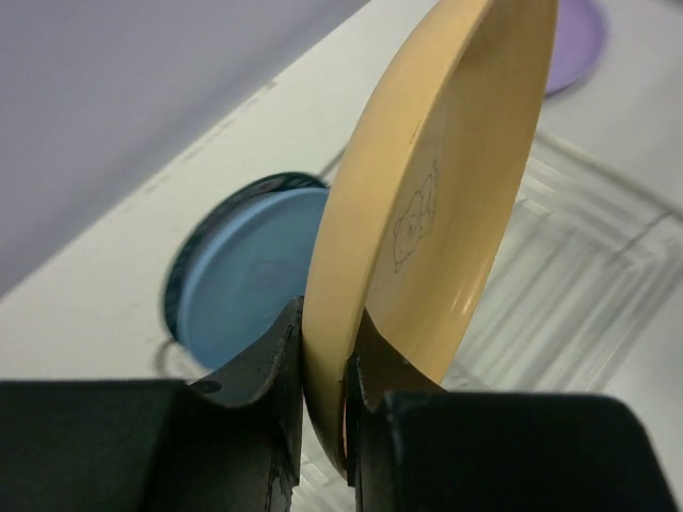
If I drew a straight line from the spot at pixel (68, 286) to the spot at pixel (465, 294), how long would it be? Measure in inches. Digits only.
21.7

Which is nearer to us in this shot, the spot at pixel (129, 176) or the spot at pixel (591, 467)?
spot at pixel (591, 467)

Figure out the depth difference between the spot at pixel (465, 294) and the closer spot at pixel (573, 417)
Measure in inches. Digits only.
8.2

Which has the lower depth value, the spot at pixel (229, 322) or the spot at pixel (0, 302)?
spot at pixel (229, 322)

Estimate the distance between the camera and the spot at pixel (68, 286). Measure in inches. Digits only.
22.0

